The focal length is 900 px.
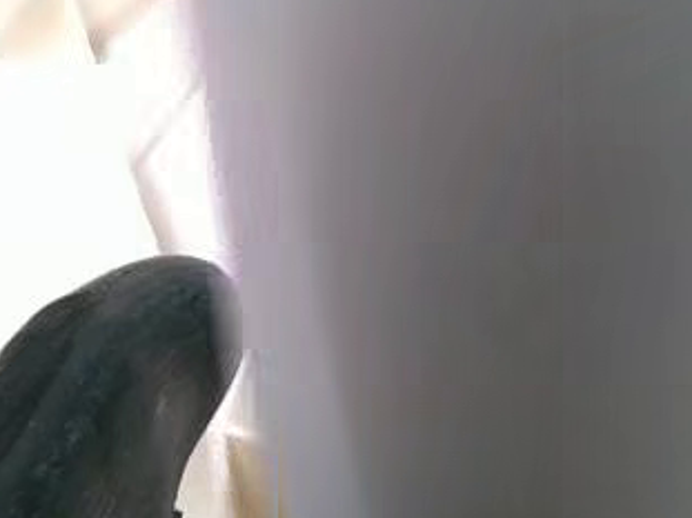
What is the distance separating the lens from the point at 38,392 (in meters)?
0.069

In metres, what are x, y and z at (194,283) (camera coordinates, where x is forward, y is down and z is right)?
(0.087, 0.002, -0.014)

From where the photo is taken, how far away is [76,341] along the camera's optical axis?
0.245ft

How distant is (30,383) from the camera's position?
7.0 centimetres

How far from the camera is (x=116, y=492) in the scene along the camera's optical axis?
0.071 m

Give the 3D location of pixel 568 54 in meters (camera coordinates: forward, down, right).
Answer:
(0.046, -0.011, 0.012)

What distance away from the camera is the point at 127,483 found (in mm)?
73

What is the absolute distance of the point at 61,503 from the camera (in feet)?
0.214

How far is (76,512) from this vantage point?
0.067 meters

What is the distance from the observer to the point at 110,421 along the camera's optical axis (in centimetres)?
7.1

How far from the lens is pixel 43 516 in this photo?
0.064m

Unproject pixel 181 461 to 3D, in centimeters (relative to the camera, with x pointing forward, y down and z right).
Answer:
(8.2, 1.8, -1.4)
